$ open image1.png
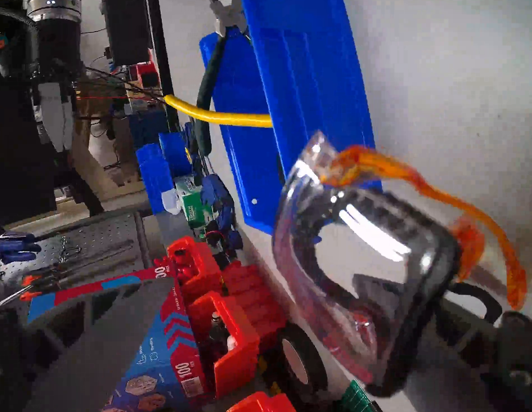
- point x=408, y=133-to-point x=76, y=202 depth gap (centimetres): 82
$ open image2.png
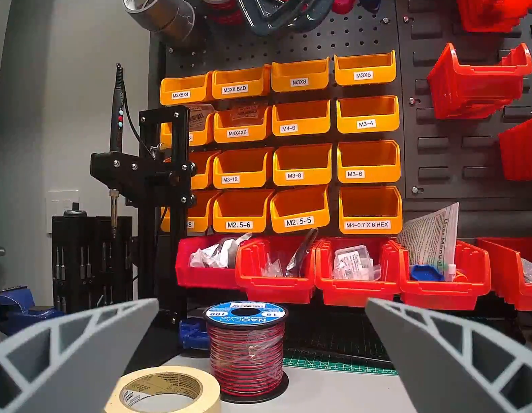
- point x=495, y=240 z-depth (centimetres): 47
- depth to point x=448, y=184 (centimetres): 53
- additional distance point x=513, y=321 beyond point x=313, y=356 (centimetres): 7
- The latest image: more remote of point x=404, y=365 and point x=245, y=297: point x=245, y=297
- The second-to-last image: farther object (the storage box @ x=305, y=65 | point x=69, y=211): point x=69, y=211
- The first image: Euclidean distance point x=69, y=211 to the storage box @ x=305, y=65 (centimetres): 118
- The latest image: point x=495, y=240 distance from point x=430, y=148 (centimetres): 18
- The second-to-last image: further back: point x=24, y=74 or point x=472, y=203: point x=24, y=74
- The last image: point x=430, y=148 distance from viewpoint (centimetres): 54
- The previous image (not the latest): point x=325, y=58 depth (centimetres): 17
